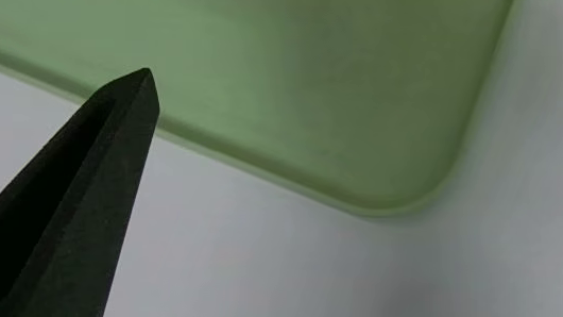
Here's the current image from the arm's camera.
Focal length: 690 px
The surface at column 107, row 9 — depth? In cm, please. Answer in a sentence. In this image, the depth of the surface at column 107, row 9 is roughly 31.5 centimetres.
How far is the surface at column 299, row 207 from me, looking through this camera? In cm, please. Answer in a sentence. The distance between the lens and the surface at column 299, row 207 is 28.1 centimetres.
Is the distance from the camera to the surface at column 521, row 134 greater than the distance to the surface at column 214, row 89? No
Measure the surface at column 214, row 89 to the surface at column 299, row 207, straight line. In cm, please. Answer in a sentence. The surface at column 214, row 89 and the surface at column 299, row 207 sit about 6.2 centimetres from each other.
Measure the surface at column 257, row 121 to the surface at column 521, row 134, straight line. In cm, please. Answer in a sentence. A straight line from the surface at column 257, row 121 to the surface at column 521, row 134 would be 10.6 centimetres long.
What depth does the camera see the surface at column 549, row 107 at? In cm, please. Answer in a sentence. The distance from the camera to the surface at column 549, row 107 is 25.0 centimetres.
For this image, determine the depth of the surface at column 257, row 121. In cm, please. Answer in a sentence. The camera sees the surface at column 257, row 121 at a depth of 28.8 centimetres.
